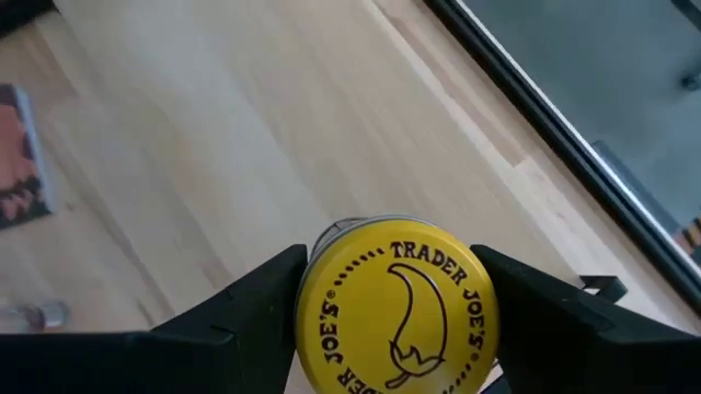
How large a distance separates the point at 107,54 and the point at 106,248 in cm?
21.1

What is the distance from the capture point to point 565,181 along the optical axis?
41.6 centimetres

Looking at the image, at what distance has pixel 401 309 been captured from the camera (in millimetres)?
80

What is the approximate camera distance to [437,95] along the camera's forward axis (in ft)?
0.884

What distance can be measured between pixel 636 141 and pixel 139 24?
1574 mm

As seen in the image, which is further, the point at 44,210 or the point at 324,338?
the point at 44,210

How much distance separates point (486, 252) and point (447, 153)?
172mm

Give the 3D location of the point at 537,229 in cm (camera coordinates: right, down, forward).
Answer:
(12.8, 2.2, 25.2)

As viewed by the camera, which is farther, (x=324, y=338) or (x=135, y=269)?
(x=135, y=269)

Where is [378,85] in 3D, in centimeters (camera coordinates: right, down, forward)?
(1.6, -8.5, 26.8)

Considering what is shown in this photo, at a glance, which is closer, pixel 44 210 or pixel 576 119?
pixel 44 210

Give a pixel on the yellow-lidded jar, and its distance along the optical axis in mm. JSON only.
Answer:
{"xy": [397, 306], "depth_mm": 80}

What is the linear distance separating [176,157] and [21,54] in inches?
13.20

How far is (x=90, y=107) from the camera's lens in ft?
1.311

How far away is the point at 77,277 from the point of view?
1.194ft

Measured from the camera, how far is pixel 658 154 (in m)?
1.285

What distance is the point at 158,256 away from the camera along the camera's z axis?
373 mm

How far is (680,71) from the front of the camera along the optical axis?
1362 millimetres
